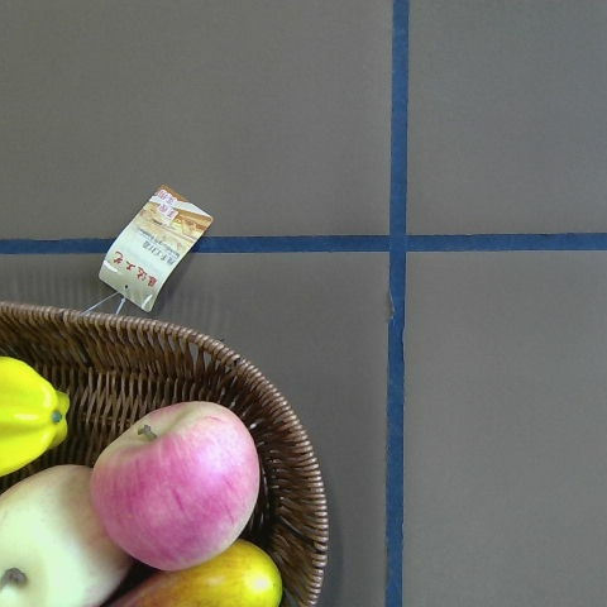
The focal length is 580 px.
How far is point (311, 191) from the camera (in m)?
0.362
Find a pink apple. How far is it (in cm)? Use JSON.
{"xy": [176, 481], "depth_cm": 27.1}
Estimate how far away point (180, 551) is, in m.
0.272
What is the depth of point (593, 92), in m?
0.345
